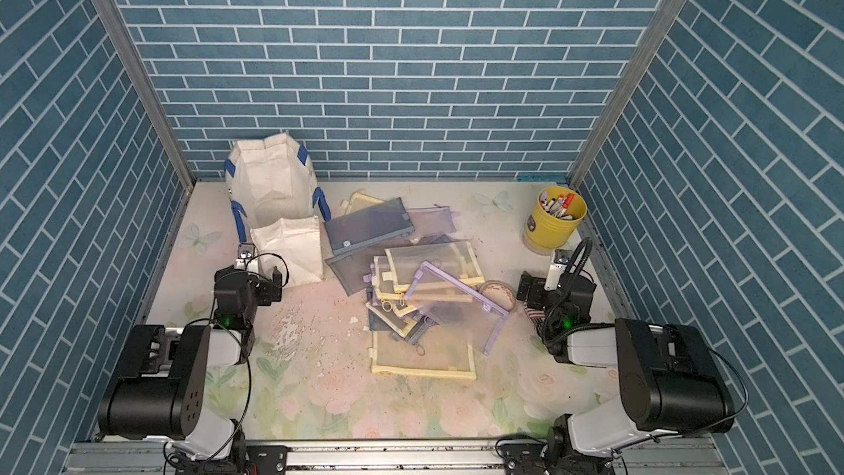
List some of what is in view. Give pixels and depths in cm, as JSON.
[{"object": "aluminium front rail", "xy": [472, 470], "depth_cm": 76.3}, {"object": "pale purple mesh pouch back", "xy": [440, 218], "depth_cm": 112.6}]
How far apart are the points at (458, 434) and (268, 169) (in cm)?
74.7
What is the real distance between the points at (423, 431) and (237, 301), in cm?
44.5
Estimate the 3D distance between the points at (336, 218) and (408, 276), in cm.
29.9
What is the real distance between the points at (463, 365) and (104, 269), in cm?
80.4
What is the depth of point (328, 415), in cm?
81.6
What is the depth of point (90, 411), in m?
0.825
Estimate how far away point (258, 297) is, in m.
0.847
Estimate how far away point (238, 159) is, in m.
0.993
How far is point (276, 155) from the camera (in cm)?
104.3
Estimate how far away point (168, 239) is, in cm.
115.9
